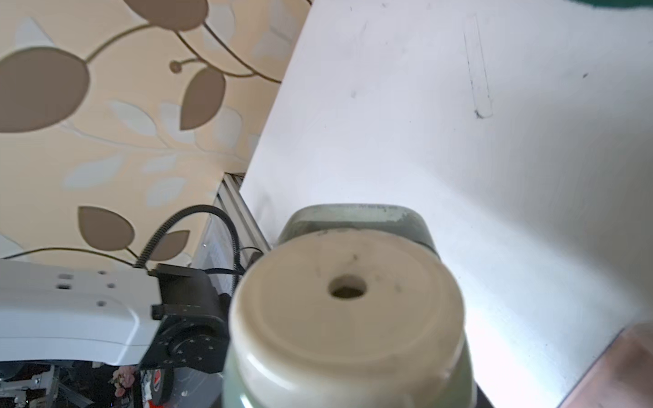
### Estimate how far from the lens the surface at 509,156 is. Measure in m. Roughly is fine.
That's 0.21m.

### Compute the depth of the surface at 157,15 in camera coordinates. Measure in m. Roughly is fine.
It's about 0.44m away.

### Checking: how far is the surface at 561,395 from my camera right now, in m? Roughly is fine.
About 0.16m from the camera.

### How far does the surface at 238,195 lie from the point of view of this shot, in m? Roughly is fine.
About 0.53m from the camera.

### How far back from the lens is the surface at 341,69, in m? Roughly is fine.
Close to 0.36m.

### Find the real distance, not the image one, between the surface at 341,69 and the surface at 509,156. Measure in m. Roughly is fine.
Roughly 0.22m in a straight line.

### How far does the surface at 341,130 lie from the point of view of this shot, in m? Roughly is fine.
Somewhere near 0.34m.

